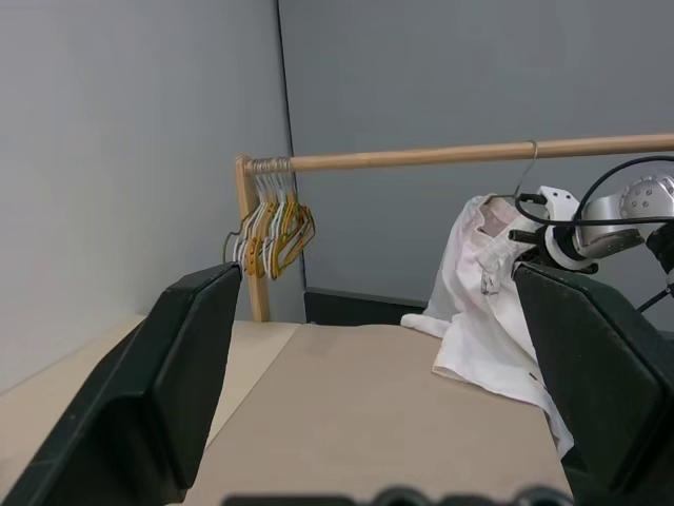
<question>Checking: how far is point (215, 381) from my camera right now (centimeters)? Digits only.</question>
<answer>8.6</answer>
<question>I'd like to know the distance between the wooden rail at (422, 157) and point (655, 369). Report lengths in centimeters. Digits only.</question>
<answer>62.2</answer>
